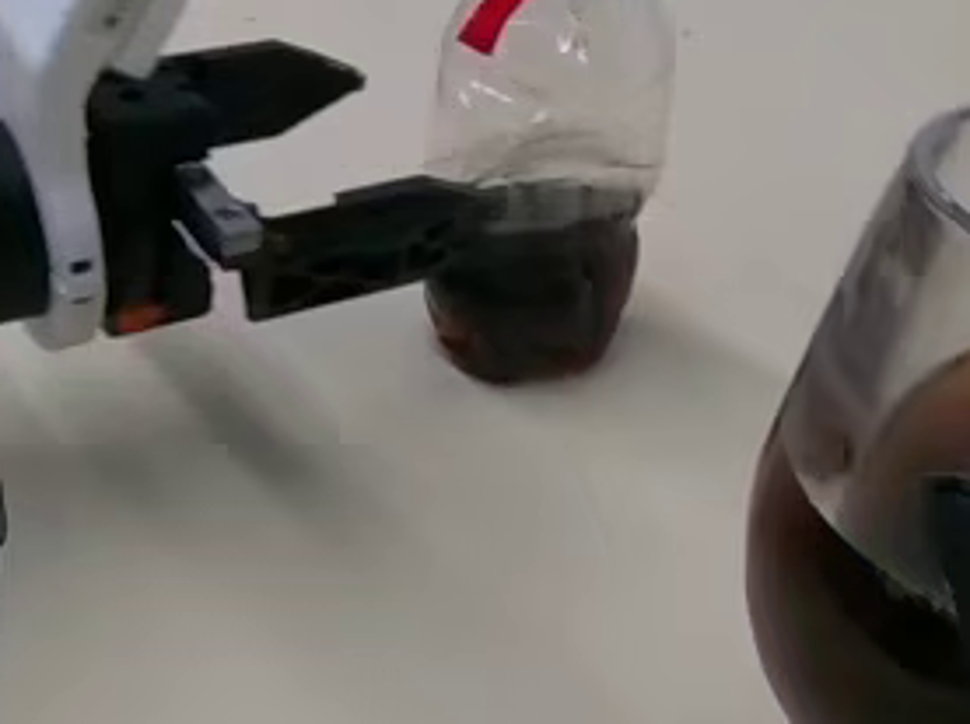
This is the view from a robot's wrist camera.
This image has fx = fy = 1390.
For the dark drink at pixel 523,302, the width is 61mm.
